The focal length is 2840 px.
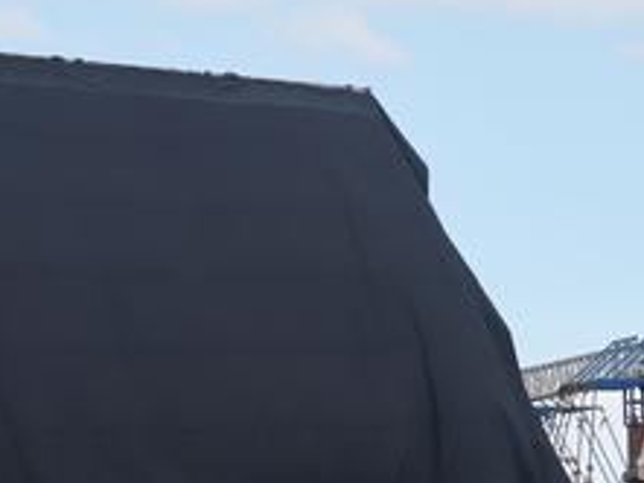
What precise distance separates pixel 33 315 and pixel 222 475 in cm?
361

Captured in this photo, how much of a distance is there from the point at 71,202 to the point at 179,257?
1.76m

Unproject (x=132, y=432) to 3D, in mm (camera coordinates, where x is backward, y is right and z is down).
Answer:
(-40471, -2691, 2713)

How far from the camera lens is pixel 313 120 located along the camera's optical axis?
44208 millimetres

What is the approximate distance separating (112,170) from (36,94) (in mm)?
1621

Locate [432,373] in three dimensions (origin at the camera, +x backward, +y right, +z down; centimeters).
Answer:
(-4258, 166, 199)

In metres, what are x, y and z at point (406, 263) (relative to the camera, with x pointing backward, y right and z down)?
(-43.34, 1.29, 0.33)

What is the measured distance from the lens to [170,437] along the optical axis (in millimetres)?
40761

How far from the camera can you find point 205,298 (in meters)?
41.4

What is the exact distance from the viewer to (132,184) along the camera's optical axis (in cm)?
4193

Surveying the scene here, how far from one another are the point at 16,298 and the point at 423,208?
24.8ft

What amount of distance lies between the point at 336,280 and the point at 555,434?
31.1 meters

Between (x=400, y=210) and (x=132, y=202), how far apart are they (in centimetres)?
458

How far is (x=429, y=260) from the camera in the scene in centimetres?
4373

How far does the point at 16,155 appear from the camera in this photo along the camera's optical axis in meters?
41.3

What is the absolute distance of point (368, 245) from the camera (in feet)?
141

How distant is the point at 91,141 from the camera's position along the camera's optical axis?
4210 cm

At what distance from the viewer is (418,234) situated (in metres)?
44.0
